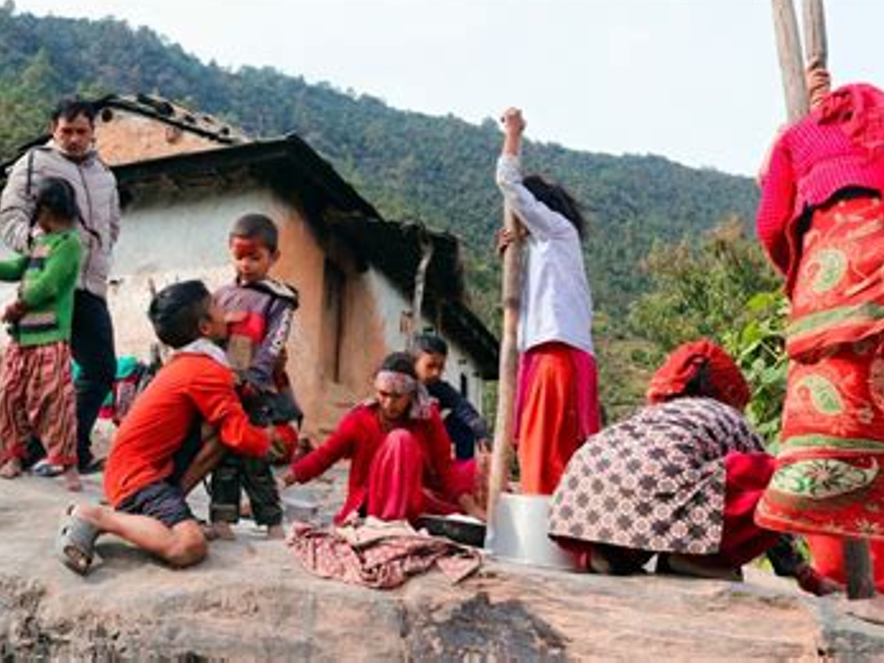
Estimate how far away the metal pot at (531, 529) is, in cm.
407.8
